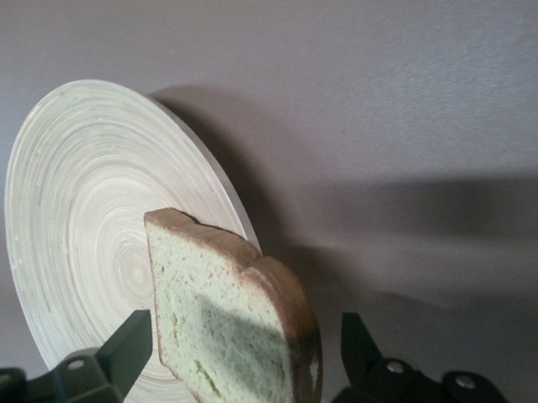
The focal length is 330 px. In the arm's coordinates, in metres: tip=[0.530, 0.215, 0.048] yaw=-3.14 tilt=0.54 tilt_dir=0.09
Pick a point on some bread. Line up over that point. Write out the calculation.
Bread: at (230, 322)
Going straight down, the gripper lands at: (249, 321)
Gap right in the picture ≈ -0.006 m
Gap up in the picture ≈ 0.000 m
Picture right, in the arm's axes = (cos(yaw), sin(yaw)) = (cos(-3.14), sin(-3.14)) = (-1.000, -0.002)
Picture up, in the arm's axes = (-sin(yaw), cos(yaw)) = (0.002, -1.000)
Move = gap right × picture right + gap up × picture up = -0.006 × (-1.000, -0.002) + 0.000 × (0.002, -1.000) = (0.006, 0.000) m
New position = tip + move = (0.530, 0.215) + (0.006, 0.000) = (0.536, 0.215) m
Distance to move = √(0.006² + 0.000²) = 0.006 m
Lined up to begin with (within 0.02 m)? 0.006 < 0.02, so yes
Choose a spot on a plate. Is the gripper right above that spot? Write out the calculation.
Plate: at (84, 218)
Going straight down, the gripper lands at: (249, 321)
Gap right in the picture ≈ -0.209 m
Gap up in the picture ≈ 0.024 m
Picture right, in the arm's axes = (cos(yaw), sin(yaw)) = (cos(-3.14), sin(-3.14)) = (-1.000, -0.002)
Picture up, in the arm's axes = (-sin(yaw), cos(yaw)) = (0.002, -1.000)
Move = gap right × picture right + gap up × picture up = -0.209 × (-1.000, -0.002) + 0.024 × (0.002, -1.000) = (0.209, -0.024) m
New position = tip + move = (0.530, 0.215) + (0.209, -0.024) = (0.739, 0.191) m
Distance to move = √(0.209² + (-0.024)²) = 0.210 m
Lined up (within 0.02 m)? 0.210 ≥ 0.02, so no
